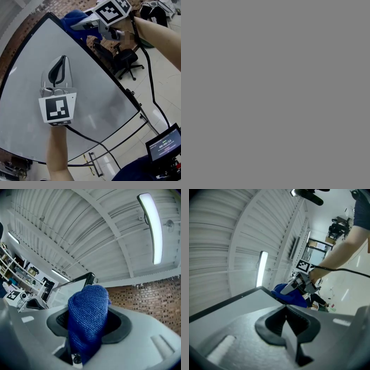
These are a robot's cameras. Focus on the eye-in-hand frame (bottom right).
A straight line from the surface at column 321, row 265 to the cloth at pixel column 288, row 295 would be 21 cm long.
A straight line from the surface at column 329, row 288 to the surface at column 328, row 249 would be 433 cm long.
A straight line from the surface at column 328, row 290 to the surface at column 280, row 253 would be 294 cm long.
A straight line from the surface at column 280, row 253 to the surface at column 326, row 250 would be 516 cm long.
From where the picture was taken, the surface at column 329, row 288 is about 204 cm away.
